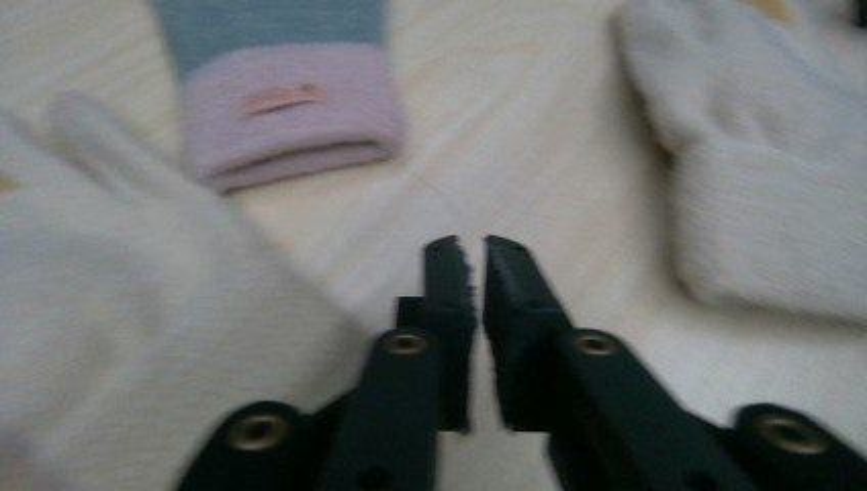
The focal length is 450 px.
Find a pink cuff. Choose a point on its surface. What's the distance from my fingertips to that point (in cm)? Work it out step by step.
Where the fingertips would meet: at (471, 275), depth: about 11.4 cm
Pink cuff: at (293, 111), depth: about 15.7 cm
Forward = object depth - fingertip depth = 15.7 - 11.4 = 4.3 cm
Right of the fingertips: about -5.9 cm
Down from the fingertips: about -5.5 cm
Distance = sqrt(forward^2 + right^2 + down^2) = sqrt(4.3^2 + (-5.9)^2 + (-5.5)^2) = 9.1 cm
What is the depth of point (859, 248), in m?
0.137
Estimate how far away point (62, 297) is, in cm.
14.6
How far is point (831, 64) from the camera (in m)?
0.199
